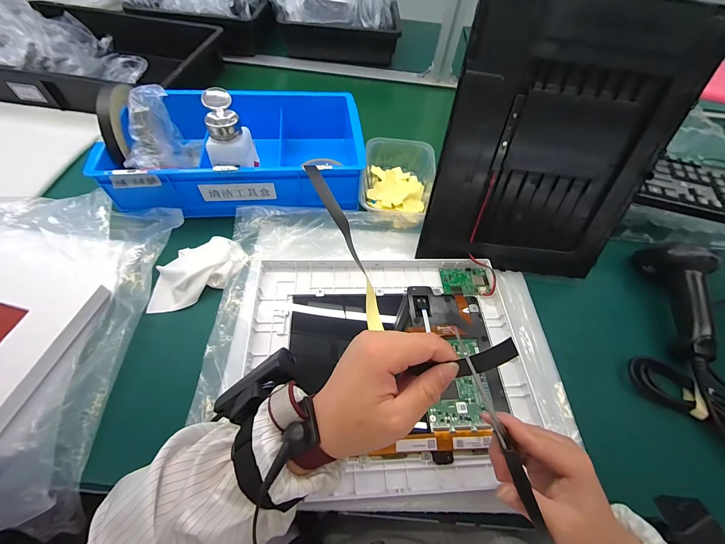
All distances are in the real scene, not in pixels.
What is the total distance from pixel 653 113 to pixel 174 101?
0.603 m

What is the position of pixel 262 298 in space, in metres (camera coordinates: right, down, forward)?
(-0.122, 0.032, 0.380)

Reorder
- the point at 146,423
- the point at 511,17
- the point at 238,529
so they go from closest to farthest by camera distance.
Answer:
the point at 238,529 → the point at 511,17 → the point at 146,423

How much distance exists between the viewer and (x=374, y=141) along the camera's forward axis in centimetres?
51.1

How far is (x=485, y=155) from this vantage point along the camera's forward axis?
0.346 meters

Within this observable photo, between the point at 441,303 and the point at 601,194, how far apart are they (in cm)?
23.0

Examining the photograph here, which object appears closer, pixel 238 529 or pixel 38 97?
pixel 238 529

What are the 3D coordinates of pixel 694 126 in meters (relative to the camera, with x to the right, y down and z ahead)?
(0.647, -0.283, 0.605)

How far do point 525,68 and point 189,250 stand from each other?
1.445 ft

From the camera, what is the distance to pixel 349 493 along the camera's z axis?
277 mm

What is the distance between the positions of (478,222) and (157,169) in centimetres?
41.0

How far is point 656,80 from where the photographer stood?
30.3 centimetres

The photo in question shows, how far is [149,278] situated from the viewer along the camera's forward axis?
0.394 meters

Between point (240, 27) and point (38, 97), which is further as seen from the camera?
point (240, 27)

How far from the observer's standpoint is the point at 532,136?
0.337 metres

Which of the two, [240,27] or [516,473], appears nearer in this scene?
[516,473]

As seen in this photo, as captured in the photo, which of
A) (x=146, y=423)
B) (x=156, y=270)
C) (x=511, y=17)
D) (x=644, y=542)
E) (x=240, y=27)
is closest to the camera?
(x=644, y=542)

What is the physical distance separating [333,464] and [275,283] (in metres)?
0.230

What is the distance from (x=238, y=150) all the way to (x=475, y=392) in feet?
1.318

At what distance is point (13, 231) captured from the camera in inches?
16.19

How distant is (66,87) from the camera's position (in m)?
0.579

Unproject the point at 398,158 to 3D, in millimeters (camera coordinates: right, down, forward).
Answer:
(63, -196, 538)

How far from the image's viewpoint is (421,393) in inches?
7.42
